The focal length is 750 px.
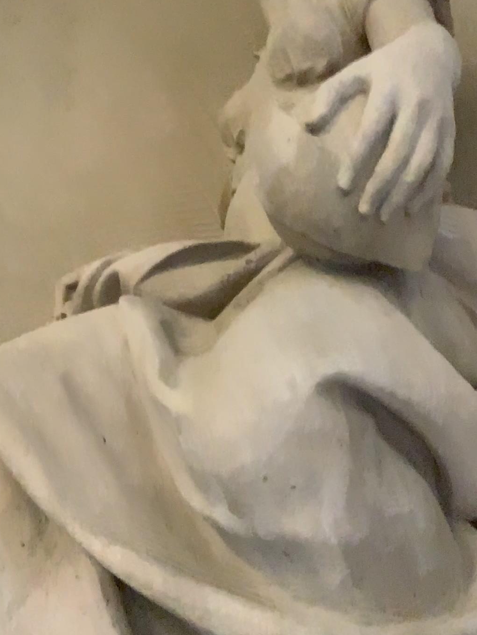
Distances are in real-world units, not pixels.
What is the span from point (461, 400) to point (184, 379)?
0.46 meters

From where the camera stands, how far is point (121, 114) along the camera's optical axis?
11.0 ft

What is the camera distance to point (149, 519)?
1260 millimetres

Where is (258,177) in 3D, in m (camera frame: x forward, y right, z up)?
(1.35, 0.04, 0.25)

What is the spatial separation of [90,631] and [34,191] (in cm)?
233

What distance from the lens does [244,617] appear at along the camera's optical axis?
1.10 metres

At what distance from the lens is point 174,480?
1286mm

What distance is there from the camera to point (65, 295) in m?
2.15

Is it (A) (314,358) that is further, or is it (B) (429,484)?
(B) (429,484)

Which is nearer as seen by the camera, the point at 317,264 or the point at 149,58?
the point at 317,264

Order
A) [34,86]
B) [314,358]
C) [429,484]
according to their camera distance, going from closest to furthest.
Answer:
[314,358] < [429,484] < [34,86]

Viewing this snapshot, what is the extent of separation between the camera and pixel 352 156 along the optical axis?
119cm

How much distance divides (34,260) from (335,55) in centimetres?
156

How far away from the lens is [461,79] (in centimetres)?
252

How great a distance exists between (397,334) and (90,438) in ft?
1.83

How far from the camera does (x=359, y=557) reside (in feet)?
3.68

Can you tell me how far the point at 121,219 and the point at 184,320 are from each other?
1.68 metres

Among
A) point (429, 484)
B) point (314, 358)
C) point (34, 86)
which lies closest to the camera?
point (314, 358)

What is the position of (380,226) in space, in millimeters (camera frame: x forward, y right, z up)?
(1263, 240, 155)

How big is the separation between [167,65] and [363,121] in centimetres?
244

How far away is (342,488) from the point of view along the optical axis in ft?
3.63

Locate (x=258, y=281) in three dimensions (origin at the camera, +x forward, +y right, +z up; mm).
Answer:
(1431, 38, 68)

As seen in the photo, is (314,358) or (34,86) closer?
(314,358)
